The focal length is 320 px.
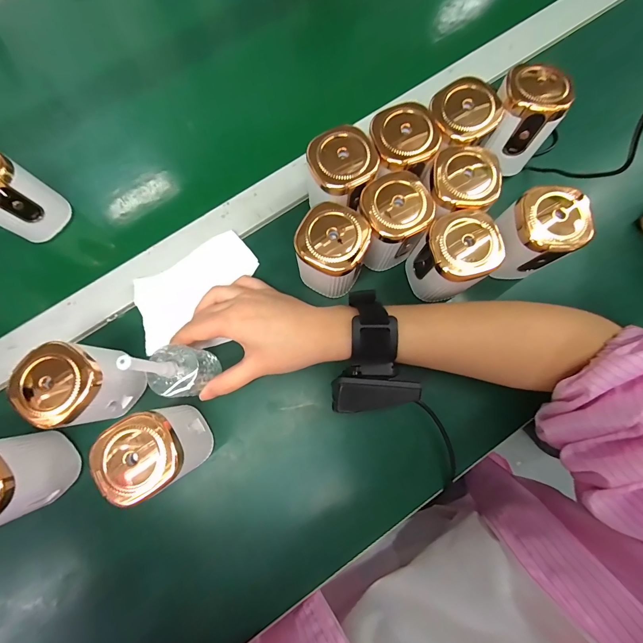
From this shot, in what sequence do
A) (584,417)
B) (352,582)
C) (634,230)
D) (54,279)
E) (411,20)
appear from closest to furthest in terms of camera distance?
(584,417) → (352,582) → (634,230) → (54,279) → (411,20)

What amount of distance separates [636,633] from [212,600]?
0.346 metres

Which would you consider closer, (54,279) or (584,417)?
(584,417)

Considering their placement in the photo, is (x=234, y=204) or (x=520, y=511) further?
(x=234, y=204)

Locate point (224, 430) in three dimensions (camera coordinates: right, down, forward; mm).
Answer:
(-88, 99, 285)

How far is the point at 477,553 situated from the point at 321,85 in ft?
3.538

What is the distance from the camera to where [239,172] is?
1.019 m

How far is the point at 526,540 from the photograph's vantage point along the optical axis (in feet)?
0.734

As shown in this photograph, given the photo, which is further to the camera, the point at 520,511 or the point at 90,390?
the point at 520,511

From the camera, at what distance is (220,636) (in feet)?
1.028

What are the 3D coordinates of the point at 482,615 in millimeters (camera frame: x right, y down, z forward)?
(98, 178, 191)

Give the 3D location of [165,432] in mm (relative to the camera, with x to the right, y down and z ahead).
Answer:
(-106, 75, 215)

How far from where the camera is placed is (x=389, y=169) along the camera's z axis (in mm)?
263

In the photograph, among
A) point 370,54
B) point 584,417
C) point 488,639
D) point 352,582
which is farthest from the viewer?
point 370,54

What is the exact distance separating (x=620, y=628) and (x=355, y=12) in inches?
42.39

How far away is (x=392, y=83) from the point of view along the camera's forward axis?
2.690ft

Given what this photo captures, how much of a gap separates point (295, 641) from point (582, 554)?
0.206 m

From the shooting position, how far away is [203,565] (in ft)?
1.119

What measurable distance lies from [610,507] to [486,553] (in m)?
0.086

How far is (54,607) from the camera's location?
255mm

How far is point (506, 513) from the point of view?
260 millimetres

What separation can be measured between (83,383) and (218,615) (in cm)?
28.3

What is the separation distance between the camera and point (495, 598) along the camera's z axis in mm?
195
